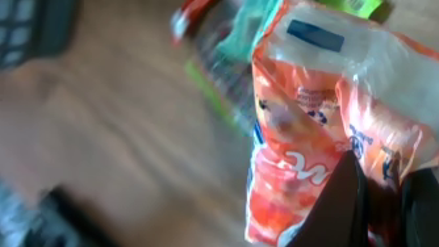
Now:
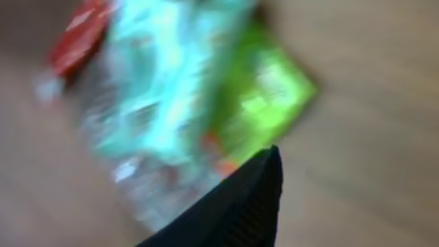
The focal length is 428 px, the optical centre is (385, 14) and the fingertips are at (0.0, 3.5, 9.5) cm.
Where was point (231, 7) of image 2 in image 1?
out of view
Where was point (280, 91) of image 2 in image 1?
[357, 2]
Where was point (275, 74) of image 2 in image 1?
out of view
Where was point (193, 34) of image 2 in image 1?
out of view
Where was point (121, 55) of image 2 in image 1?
out of view
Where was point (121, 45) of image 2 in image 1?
out of view
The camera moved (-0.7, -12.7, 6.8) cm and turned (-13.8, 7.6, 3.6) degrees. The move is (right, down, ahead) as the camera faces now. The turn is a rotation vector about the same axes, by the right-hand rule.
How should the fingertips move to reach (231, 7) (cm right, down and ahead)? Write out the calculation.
Match in image 1: out of view, so can't triangulate
Depth ≈ 23.6 cm
Right of the camera = (x - centre x) * depth / focal length = (231 - 385) * 23.6 / 428 = -8.5 cm
Down from the camera = (y - centre y) * depth / focal length = (7 - 14) * 23.6 / 428 = -0.4 cm
Offset = (right, down, depth) - fingertips = (-8.5, -0.4, 23.6) - (0.0, 3.5, 9.5) = (-8.5, -3.9, 14.1) cm
Would closing now pinch that exact spot? no
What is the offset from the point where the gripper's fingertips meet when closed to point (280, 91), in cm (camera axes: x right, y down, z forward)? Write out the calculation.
Match in image 1: (357, 2)
Lens distortion: small
Corrected for the turn = (357, 2) rotated by (13.8, -7.6, -3.6) degrees = (293, -101)
Parallax in y = -101 - 91 = -192 px
Pixels from centre = -101 - 14 = -115 px
Depth = (focal length * move down - pixels from centre * move ahead) / parallax = (428 * (-12.7) - (-115) * 6.8) / (-192) = (-5435.6 - (-782)) / (-192) = -4653.6 / (-192) = 24.2 cm
Right of the camera = (x - centre x) * depth / focal length = (280 - 385) * 24.2 / 428 = -5.9 cm
Down from the camera = (y - centre y) * depth / focal length = (91 - 14) * 24.2 / 428 = 4.4 cm
Offset = (right, down, depth) - fingertips = (-5.9, 4.4, 24.2) - (0.0, 3.5, 9.5) = (-5.9, 0.9, 14.7) cm
Would closing now pinch that exact spot? no
